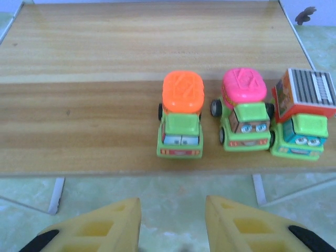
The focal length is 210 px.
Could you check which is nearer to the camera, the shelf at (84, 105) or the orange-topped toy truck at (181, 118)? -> The orange-topped toy truck
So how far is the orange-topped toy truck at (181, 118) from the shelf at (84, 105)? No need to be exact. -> 8 cm
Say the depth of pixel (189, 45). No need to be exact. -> 20 cm
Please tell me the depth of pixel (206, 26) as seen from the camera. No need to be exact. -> 21 cm
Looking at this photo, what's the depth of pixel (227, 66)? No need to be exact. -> 18 cm
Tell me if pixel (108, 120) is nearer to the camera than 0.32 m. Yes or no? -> Yes
